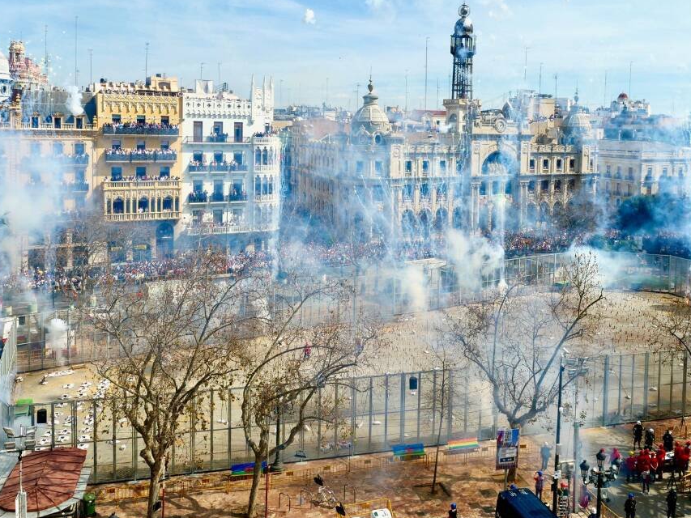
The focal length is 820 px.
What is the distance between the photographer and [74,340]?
115 feet

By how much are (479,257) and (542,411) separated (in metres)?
25.8

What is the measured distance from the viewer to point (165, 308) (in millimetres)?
28478

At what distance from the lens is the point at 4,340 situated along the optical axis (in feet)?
92.4

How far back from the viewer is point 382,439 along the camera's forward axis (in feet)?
84.8

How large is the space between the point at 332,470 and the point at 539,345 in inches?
535

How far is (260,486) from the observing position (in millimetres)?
22729

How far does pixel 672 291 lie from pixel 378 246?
63.5ft

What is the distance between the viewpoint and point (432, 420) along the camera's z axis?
85.1 feet

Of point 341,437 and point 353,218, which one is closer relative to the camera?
point 341,437

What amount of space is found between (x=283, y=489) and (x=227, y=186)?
34.6 metres

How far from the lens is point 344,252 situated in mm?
53031

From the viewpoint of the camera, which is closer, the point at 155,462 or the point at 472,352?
the point at 155,462

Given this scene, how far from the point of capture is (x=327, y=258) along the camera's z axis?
50.5 meters

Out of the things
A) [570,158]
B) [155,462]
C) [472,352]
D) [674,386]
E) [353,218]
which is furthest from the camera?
[570,158]

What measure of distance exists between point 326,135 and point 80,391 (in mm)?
46371

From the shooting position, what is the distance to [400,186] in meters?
65.2

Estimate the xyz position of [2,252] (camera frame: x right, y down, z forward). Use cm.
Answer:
(-1910, -34, 4672)

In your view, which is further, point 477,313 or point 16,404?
point 477,313

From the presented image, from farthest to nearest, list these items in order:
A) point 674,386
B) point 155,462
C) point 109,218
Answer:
point 109,218, point 674,386, point 155,462

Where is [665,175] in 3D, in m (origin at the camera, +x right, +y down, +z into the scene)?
(29.94, -7.85, 75.30)

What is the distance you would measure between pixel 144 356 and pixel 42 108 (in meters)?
29.3

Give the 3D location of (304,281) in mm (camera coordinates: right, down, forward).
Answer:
(-2004, 1108, 40931)
